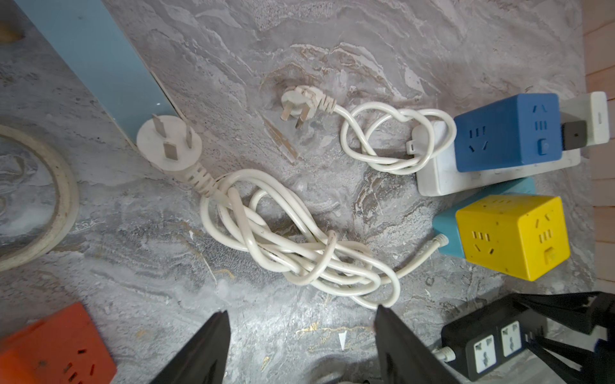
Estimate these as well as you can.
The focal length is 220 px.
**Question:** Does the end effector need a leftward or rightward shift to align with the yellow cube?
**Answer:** right

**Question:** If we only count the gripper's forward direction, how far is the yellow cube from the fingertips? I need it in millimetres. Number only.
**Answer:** 94

